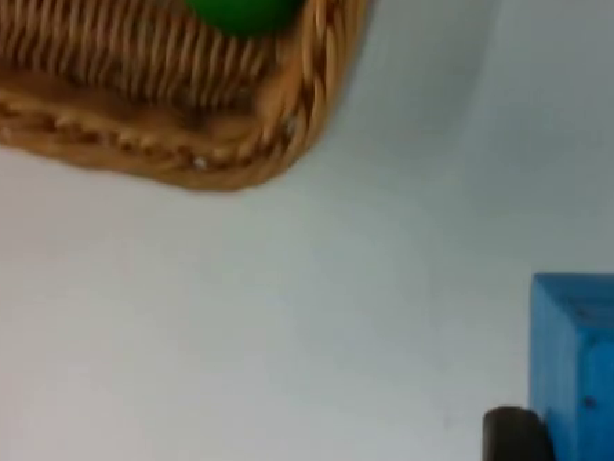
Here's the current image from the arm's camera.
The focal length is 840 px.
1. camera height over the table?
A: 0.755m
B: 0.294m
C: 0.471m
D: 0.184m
B: 0.294m
